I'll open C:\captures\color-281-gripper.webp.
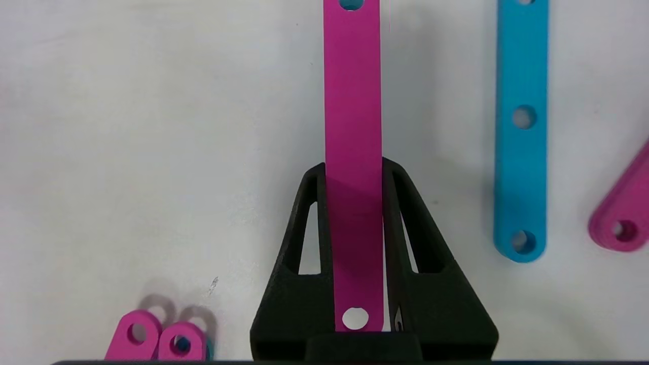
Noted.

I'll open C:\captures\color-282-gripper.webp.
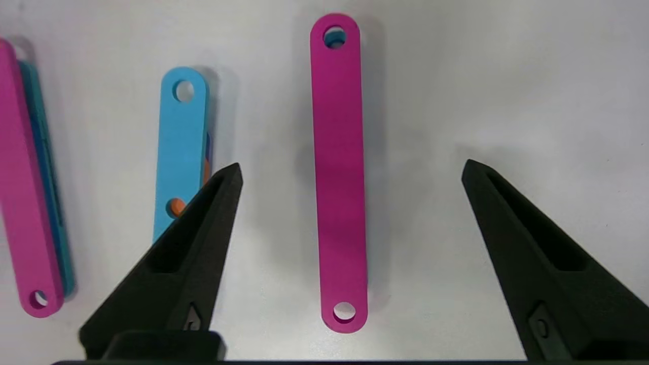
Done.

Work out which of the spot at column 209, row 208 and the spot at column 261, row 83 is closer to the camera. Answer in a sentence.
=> The spot at column 209, row 208 is nearer.
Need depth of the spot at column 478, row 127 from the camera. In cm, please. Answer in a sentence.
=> The spot at column 478, row 127 sits about 13.8 cm away.
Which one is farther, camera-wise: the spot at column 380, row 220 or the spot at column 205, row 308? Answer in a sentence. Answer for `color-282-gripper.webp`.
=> The spot at column 380, row 220, it's more distant.
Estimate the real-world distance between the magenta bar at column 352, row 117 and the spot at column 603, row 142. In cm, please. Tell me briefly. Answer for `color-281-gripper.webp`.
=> Estimated: 10.8 cm.
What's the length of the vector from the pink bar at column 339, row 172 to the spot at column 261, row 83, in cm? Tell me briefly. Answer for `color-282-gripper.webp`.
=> Best guess: 5.4 cm.
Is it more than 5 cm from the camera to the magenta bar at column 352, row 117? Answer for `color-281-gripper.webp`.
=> Yes.
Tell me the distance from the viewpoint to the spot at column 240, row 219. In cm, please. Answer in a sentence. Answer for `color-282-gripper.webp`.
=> The camera is 15.1 cm from the spot at column 240, row 219.
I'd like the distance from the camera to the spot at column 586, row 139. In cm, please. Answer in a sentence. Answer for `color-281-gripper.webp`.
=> I'd estimate 13.7 cm.
